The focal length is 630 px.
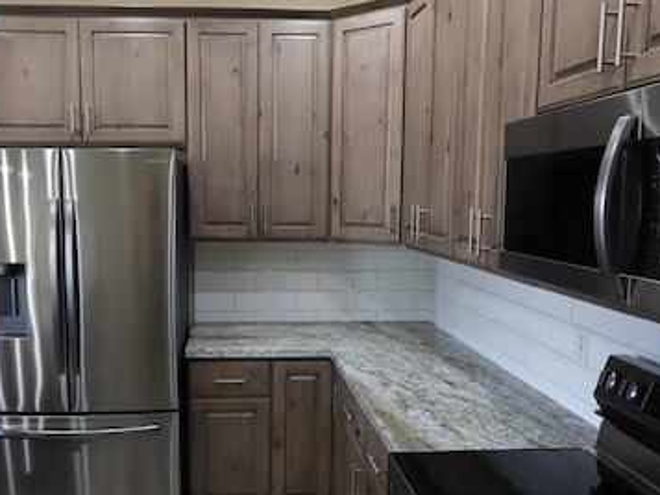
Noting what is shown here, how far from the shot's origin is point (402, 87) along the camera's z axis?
2.88 metres

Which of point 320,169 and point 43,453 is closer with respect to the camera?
point 43,453

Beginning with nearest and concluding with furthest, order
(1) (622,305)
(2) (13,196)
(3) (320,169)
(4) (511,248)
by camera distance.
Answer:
(1) (622,305) → (4) (511,248) → (2) (13,196) → (3) (320,169)

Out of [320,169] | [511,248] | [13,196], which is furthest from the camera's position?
[320,169]

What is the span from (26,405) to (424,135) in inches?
79.0

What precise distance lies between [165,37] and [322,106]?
31.5 inches

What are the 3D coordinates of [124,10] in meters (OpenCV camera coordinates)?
(-0.95, -1.09, 2.89)

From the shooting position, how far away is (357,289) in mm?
3463

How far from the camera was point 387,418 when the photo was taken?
194cm

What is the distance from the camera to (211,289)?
3349 millimetres

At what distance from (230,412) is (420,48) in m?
1.78

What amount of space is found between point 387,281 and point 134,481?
1.66 m

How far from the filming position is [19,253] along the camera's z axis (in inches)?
98.1

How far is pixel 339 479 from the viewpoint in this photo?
8.99 feet

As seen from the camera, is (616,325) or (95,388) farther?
(95,388)

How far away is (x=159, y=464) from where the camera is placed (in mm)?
2662

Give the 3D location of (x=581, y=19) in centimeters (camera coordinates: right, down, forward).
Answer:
(52, -48, 141)

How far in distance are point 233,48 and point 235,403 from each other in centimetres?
166

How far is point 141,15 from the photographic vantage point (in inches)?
115

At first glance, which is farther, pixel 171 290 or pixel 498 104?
pixel 171 290

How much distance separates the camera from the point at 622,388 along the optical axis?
162 cm

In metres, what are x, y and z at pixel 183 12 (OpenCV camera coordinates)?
(-0.68, -1.09, 2.93)

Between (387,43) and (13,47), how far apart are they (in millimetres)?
1704
